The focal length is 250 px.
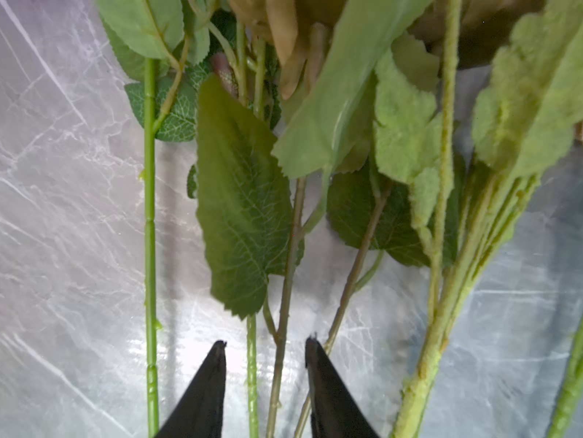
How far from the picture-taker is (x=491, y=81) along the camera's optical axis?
10.0cm

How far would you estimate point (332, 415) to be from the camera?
6.4 centimetres

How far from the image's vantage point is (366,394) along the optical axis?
15.2cm

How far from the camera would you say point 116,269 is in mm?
130

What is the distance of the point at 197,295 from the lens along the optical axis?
0.137 meters

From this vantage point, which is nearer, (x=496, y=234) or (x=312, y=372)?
(x=312, y=372)

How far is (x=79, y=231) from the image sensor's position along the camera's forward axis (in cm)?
12.6

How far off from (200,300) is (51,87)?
139 millimetres

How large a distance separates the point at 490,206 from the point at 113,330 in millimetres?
195

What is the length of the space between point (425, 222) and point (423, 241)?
0.011 m

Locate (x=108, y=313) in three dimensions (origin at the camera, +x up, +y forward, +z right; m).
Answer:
(-0.050, 0.130, -0.104)

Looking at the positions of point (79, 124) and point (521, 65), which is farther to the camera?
point (79, 124)

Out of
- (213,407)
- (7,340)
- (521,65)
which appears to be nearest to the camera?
(213,407)

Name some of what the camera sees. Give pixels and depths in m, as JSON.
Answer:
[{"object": "thin green stem", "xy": [250, 364], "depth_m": 0.134}, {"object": "brownish stem", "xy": [282, 341], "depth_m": 0.115}]

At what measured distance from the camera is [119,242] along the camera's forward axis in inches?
5.10

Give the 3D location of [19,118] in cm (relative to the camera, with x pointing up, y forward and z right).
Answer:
(5.2, 11.9, -15.1)

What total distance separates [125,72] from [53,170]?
0.065 m

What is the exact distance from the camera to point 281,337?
0.115m
